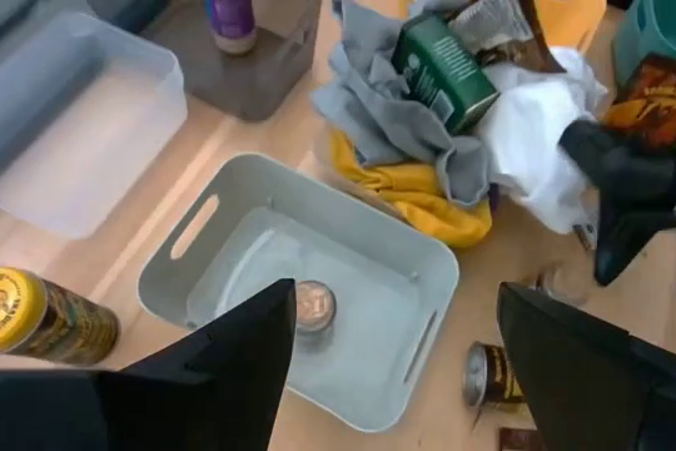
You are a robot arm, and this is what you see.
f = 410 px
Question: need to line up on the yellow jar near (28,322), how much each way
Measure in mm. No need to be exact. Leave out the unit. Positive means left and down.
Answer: (195, 73)

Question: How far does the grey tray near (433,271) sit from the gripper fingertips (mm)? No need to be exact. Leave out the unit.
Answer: 220

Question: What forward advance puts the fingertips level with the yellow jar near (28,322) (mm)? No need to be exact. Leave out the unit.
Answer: 100

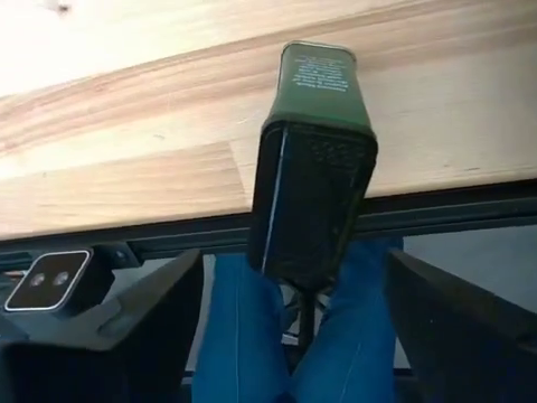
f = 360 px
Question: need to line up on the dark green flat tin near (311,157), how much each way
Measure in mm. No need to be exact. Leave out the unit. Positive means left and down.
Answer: (-2, -33)

